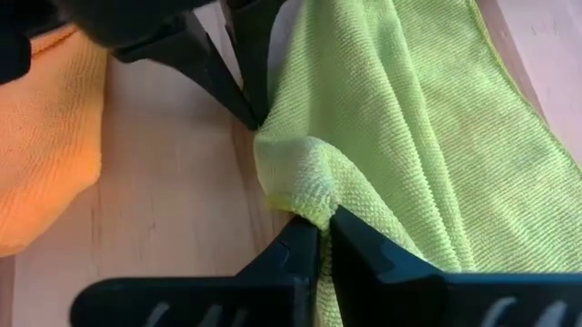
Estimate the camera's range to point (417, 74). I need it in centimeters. approx. 18.0 centimetres
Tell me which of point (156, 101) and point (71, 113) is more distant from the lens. point (156, 101)
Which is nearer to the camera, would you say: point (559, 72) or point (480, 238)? point (480, 238)
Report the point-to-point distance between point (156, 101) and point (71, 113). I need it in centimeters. approx. 4.4 centimetres
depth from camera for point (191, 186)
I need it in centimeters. approx. 16.6 centimetres
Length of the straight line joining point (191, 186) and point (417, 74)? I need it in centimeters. approx. 15.0 centimetres
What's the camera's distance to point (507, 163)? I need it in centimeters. approx. 16.6 centimetres
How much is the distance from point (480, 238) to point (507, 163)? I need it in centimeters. approx. 4.8 centimetres
